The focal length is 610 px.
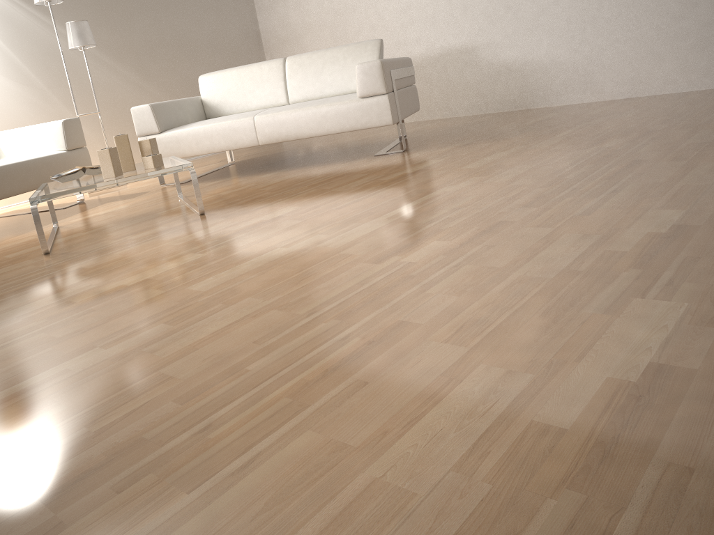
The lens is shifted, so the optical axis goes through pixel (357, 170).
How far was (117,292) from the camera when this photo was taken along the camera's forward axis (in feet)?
6.01

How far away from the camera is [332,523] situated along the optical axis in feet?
2.33

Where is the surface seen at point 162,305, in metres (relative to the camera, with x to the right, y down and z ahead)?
(-0.52, 0.36, 1.63)

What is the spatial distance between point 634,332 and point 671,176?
1.14 meters

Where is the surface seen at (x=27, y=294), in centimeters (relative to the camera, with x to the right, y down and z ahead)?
(-109, 41, 201)

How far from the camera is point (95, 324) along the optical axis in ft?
5.19

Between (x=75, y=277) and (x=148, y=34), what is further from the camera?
(x=148, y=34)

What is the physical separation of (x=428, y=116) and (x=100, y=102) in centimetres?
293

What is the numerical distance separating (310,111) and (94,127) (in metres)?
2.61

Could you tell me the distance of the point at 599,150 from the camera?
8.73 ft

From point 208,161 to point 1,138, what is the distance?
178 centimetres

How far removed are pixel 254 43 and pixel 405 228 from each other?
5178mm

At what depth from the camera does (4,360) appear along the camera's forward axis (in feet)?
4.73

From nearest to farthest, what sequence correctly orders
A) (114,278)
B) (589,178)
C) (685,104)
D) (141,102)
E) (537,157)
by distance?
(114,278), (589,178), (537,157), (685,104), (141,102)

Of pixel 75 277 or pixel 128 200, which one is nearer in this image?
pixel 75 277

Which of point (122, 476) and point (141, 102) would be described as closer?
point (122, 476)

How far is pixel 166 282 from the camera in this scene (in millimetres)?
1846

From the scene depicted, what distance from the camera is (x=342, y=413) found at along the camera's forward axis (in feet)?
3.09

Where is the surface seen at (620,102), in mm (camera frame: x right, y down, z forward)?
(1836, -472, 4248)

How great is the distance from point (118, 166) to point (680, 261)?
2404 millimetres

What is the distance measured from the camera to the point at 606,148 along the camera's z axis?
105 inches

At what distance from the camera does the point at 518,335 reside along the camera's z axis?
1.09 m

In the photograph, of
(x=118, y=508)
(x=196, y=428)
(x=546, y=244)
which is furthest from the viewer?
(x=546, y=244)
